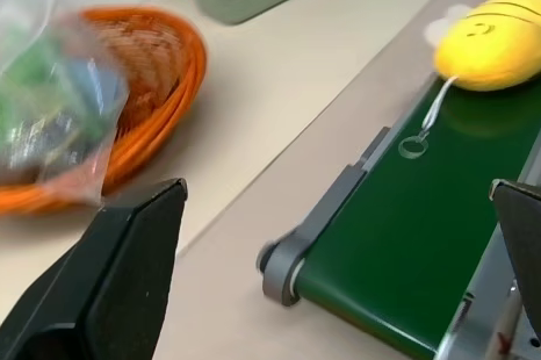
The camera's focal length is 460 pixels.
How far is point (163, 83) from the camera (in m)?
0.455
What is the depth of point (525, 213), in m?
0.091
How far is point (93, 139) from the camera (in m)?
0.324
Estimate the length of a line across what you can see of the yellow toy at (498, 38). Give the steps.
Actual span: about 6.2 cm
Opposite edges: (478, 7), (525, 80)
Span in pixels = sqrt((525 - 478)^2 + (80 - 7)^2) = 87 px
